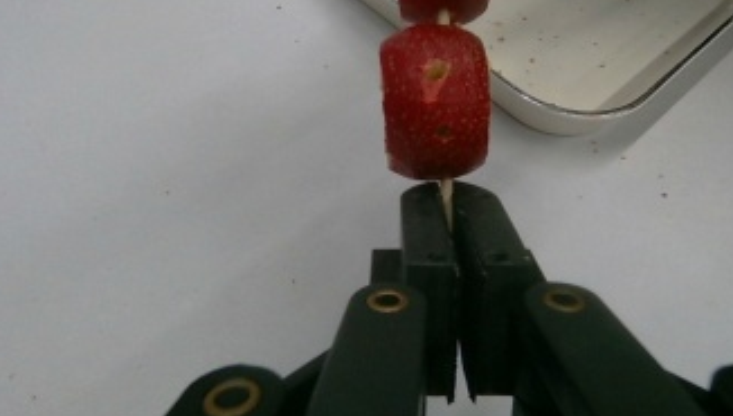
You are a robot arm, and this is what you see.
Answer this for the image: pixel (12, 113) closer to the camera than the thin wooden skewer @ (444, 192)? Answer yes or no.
No
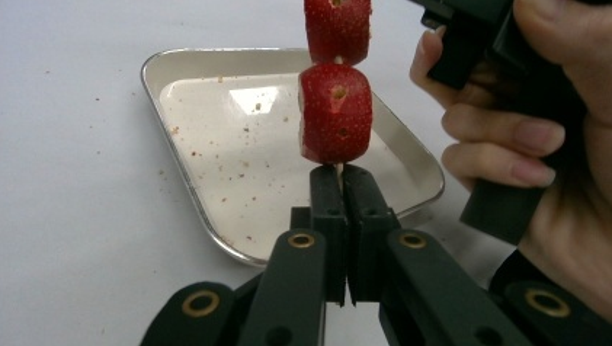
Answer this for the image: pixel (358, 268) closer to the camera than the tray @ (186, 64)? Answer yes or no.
Yes
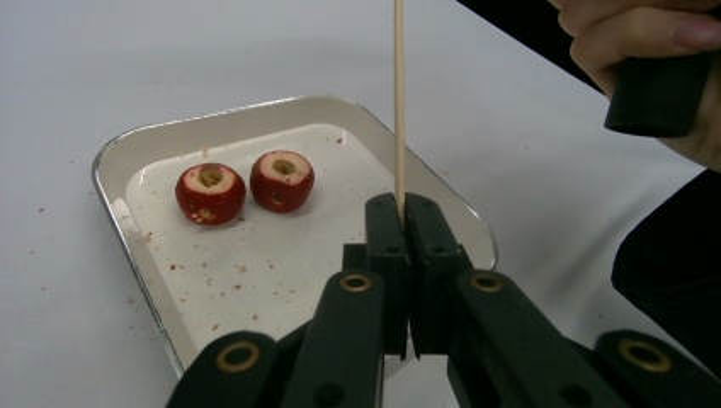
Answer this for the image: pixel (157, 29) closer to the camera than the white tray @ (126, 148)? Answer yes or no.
No
